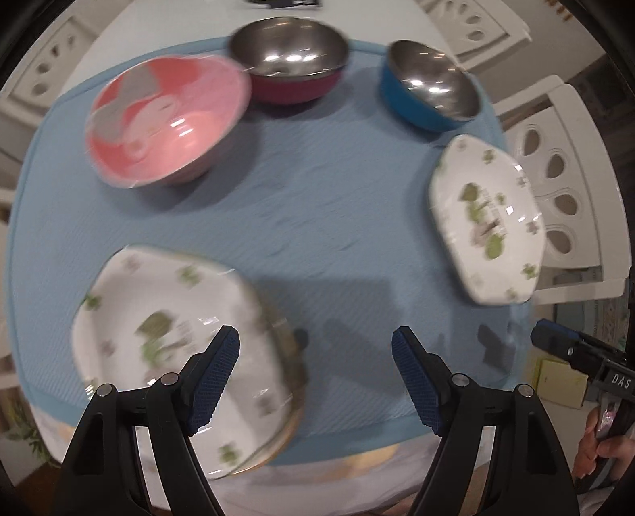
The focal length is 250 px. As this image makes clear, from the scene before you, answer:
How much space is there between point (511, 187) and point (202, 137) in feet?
1.107

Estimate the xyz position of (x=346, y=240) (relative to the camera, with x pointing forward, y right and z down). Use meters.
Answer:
(0.198, 0.024, -0.014)

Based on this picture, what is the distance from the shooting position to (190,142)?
18.2 cm

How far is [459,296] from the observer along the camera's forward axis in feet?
0.692

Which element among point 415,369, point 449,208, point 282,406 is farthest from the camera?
point 449,208

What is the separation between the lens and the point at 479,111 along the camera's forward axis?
0.593ft

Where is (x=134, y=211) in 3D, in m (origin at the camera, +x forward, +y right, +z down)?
(0.171, -0.159, -0.042)

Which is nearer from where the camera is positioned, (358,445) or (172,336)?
(172,336)

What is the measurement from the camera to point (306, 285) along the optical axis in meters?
0.189

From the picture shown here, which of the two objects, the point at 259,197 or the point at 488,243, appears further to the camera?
the point at 488,243

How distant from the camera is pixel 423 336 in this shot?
0.200m

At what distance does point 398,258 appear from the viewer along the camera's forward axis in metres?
0.204

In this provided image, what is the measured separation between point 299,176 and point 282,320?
11.6 centimetres

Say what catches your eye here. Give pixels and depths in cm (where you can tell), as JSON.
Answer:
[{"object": "maroon steel bowl", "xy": [292, 63], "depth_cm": 19.3}, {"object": "paler cloth", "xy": [356, 475], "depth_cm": 17.6}, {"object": "blue steel bowl", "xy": [432, 88], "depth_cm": 21.4}, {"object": "pink bowl", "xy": [163, 120], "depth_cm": 16.6}, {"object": "gold-rimmed plate", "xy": [293, 360]}, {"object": "white flowered plate", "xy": [167, 317]}]

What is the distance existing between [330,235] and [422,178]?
0.112m

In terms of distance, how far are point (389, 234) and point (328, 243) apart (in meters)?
0.054

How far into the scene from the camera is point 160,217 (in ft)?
0.574

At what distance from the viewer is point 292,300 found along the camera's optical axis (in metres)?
0.185
